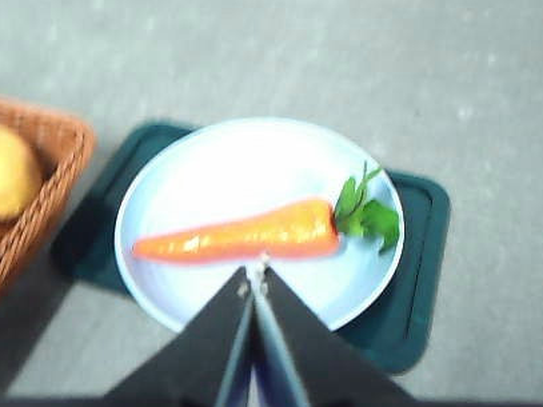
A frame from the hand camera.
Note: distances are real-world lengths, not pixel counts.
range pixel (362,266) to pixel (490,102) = 22.0 cm
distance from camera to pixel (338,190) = 44.8 cm
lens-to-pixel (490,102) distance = 53.3 cm
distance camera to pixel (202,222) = 43.9 cm
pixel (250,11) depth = 63.6 cm
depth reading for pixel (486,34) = 59.5 cm
